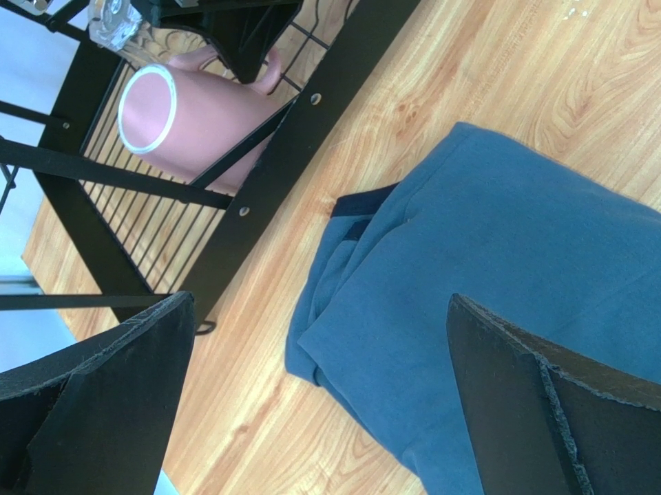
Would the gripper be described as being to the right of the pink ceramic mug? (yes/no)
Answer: Yes
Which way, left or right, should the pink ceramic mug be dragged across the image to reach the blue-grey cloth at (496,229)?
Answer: right
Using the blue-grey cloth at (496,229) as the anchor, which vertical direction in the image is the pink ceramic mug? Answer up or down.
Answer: up
